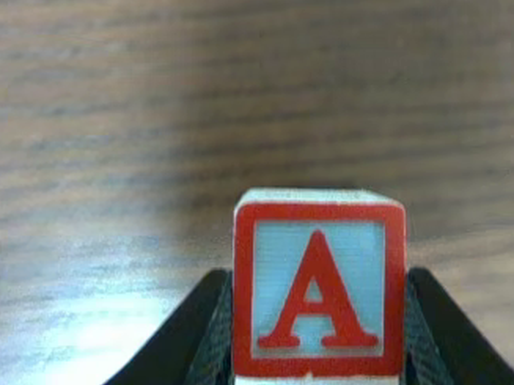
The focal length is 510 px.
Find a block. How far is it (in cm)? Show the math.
Location: (318, 239)
Edge pixels: (235, 282), (403, 284)
Apparent span = sqrt((403 - 235)^2 + (284 - 282)^2) = 168 px
True span: about 2.8 cm
Distance from the camera = focal length * true span / apparent span = 510 * 2.8 / 168 = 8.5 cm
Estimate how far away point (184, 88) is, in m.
0.123
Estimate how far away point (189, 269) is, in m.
0.122
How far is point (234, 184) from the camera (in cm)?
12.4
